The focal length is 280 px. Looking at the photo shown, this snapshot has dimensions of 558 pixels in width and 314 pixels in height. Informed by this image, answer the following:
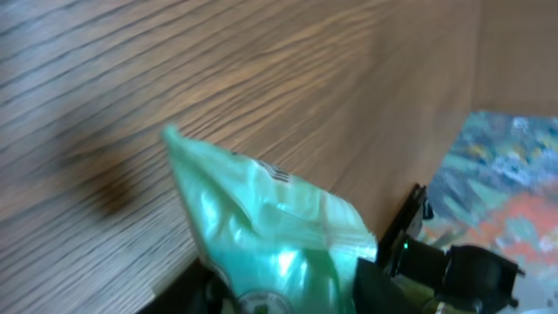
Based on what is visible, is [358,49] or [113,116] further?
[358,49]

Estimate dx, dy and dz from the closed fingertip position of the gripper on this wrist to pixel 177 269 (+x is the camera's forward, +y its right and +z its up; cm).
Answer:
(9.9, -7.0, -4.3)

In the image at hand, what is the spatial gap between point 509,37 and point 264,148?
76.5 centimetres

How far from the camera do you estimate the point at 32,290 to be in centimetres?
13.7

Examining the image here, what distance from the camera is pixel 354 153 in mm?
343

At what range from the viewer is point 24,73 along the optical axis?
11.9cm

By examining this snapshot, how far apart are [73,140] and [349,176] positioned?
0.281 m

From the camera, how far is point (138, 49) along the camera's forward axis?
0.488 ft

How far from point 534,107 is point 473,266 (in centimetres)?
58.1

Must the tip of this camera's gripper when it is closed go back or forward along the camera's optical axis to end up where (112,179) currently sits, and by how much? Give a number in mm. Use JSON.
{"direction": "forward", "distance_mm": 58}

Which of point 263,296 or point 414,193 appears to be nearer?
point 263,296

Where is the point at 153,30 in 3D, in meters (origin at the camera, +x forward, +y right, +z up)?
(0.152, -0.069, 0.069)

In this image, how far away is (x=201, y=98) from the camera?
0.595ft

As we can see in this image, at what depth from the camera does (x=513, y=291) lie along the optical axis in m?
0.358

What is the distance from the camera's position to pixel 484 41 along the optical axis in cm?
70.2

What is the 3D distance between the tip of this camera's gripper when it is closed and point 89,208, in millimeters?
112

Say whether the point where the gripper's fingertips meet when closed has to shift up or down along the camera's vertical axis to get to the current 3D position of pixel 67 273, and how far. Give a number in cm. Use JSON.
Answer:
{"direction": "down", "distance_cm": 2.7}

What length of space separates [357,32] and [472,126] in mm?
855

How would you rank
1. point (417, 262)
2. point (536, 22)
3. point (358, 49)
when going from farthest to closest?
point (536, 22) → point (417, 262) → point (358, 49)

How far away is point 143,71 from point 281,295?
0.451 ft

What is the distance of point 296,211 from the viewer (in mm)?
79

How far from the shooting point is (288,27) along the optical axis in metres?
0.222

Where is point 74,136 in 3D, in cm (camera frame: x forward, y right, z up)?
(13.7, -10.0, 1.0)

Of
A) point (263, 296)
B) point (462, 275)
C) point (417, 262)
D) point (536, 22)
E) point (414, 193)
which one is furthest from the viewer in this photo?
point (536, 22)

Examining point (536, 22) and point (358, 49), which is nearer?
point (358, 49)

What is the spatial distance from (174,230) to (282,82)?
138 millimetres

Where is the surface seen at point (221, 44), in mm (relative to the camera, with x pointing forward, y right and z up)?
(184, -38, 74)
